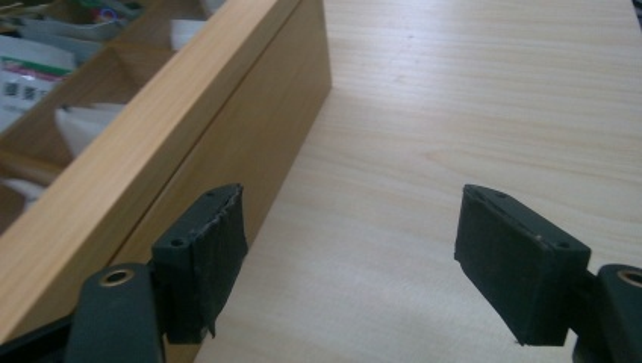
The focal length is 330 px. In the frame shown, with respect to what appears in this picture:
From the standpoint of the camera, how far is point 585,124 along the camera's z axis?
0.193 meters

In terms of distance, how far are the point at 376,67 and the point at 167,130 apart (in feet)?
0.594

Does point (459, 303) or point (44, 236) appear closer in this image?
point (44, 236)

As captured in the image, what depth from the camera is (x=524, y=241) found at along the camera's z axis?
70mm

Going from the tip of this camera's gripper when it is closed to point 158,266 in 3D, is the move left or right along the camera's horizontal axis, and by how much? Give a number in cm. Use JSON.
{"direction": "left", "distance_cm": 4.1}

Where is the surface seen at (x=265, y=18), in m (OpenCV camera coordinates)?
(-0.023, -0.068, 0.137)

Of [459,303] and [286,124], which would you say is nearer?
[459,303]

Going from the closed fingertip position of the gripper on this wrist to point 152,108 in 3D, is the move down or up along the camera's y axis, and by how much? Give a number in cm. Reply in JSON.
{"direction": "up", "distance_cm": 3.1}

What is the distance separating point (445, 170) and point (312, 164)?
0.251 feet

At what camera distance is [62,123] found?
13.8 centimetres

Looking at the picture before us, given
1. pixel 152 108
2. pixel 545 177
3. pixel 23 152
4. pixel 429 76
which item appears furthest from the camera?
pixel 429 76

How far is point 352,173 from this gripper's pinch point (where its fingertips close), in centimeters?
8.1

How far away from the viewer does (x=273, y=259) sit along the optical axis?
167mm

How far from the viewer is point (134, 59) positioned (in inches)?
6.30

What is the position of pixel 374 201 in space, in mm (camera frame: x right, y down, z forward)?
(30, 11, 179)

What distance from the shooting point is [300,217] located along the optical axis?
17.9 centimetres

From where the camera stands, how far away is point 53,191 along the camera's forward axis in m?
0.092

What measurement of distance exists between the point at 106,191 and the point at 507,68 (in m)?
0.248

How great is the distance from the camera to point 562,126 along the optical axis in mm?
195

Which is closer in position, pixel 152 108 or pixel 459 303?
pixel 152 108

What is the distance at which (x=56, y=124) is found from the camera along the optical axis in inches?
5.57

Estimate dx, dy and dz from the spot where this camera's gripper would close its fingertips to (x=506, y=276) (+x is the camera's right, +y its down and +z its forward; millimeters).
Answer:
(34, 15, -37)

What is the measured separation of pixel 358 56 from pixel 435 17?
81 mm

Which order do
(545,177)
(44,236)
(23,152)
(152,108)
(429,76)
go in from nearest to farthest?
(44,236) < (152,108) < (23,152) < (545,177) < (429,76)

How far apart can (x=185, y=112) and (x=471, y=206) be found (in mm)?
91

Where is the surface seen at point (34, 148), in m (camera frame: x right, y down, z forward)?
(-0.119, -0.014, 0.136)
